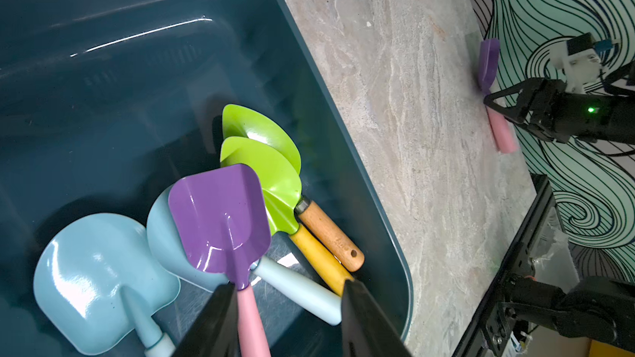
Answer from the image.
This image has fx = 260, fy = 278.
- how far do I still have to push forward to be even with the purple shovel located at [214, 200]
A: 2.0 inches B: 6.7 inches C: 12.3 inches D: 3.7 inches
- D
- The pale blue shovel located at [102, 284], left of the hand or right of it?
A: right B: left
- B
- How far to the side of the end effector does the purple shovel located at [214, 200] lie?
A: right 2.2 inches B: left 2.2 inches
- B
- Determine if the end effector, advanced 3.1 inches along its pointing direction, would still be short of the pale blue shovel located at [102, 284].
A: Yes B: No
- B
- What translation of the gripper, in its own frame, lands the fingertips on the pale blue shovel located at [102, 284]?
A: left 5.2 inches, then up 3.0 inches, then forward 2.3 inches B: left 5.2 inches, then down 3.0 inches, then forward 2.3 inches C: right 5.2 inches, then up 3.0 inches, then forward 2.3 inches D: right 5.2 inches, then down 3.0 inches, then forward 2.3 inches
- B
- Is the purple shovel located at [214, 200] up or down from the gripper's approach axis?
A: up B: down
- B
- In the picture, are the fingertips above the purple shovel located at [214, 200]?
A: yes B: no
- B
